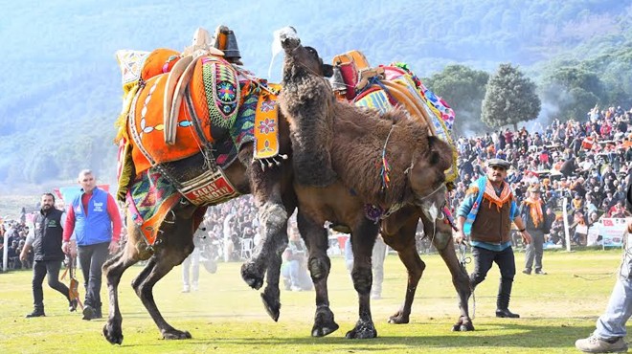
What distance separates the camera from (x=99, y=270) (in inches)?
632

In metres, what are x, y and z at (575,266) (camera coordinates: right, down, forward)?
(6.92, 2.39, 27.03)

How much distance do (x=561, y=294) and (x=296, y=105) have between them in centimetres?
864

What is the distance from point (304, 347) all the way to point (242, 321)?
13.1 feet

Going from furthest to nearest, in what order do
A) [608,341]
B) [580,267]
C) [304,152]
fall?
[580,267]
[304,152]
[608,341]

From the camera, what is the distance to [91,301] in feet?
52.0

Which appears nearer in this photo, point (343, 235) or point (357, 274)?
point (357, 274)

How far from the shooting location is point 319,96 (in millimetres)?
10664

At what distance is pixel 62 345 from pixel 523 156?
40087 mm

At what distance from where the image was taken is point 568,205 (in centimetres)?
3844

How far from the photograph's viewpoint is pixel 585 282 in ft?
65.6

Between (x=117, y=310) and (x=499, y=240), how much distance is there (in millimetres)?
5505

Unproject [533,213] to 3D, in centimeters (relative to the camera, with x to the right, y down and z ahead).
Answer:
(565, 96, 2623)

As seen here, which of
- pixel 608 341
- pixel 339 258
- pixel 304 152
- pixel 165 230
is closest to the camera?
pixel 608 341

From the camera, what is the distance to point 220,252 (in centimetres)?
4300

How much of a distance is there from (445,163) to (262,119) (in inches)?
80.2

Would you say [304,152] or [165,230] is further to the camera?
[165,230]

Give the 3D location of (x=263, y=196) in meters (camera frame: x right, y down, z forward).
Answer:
(-0.56, 0.21, 10.87)

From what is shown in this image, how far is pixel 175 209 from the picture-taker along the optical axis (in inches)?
485

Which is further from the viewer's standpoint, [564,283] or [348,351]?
[564,283]

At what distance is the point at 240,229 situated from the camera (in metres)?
44.2

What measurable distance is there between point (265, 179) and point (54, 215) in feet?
27.7

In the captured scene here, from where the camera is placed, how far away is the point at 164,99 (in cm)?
1143
